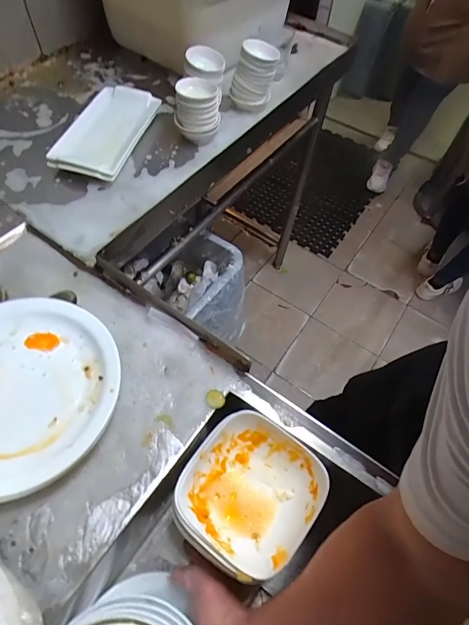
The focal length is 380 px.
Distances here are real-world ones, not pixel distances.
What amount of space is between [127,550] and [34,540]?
0.201 meters

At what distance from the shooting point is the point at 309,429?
47.1 cm

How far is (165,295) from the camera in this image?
109.4 centimetres

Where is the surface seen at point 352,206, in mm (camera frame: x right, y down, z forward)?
(600, -538, 1924)

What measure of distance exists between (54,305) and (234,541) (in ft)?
1.197

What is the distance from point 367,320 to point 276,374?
456 mm

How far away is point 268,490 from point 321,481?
0.072m

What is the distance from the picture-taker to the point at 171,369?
1.656ft

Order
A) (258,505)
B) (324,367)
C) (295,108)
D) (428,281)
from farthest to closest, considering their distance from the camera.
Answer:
1. (428,281)
2. (324,367)
3. (295,108)
4. (258,505)

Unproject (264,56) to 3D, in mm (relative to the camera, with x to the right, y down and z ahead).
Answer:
(59, -505, 746)

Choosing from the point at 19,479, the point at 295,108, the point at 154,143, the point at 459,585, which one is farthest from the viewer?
the point at 295,108

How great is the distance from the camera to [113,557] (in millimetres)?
546

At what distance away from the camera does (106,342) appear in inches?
18.65

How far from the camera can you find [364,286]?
1.684 m

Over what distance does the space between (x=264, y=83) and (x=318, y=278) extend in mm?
1038

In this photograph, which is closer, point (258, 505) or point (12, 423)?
point (12, 423)

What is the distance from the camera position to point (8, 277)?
573 millimetres

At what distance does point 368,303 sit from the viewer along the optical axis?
1.635 metres

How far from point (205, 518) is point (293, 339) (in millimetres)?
1132

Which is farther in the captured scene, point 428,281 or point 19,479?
point 428,281

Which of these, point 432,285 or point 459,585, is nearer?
point 459,585

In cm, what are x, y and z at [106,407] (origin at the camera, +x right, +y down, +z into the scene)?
(-14.7, 10.9, 43.5)

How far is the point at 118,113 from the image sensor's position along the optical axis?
29.00 inches
